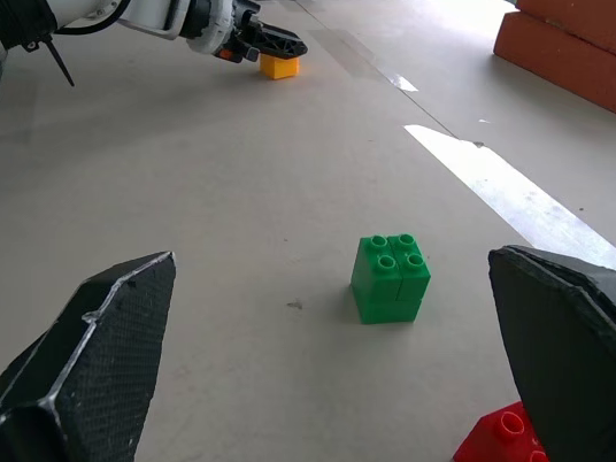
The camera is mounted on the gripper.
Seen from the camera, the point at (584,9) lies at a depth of 49.6 cm.
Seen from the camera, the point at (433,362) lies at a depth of 23.7 cm.
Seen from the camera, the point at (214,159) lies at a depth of 35.7 cm.
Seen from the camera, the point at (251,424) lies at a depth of 20.4 cm.
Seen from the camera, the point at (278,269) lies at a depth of 27.6 cm.
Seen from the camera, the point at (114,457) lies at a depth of 7.0 cm.
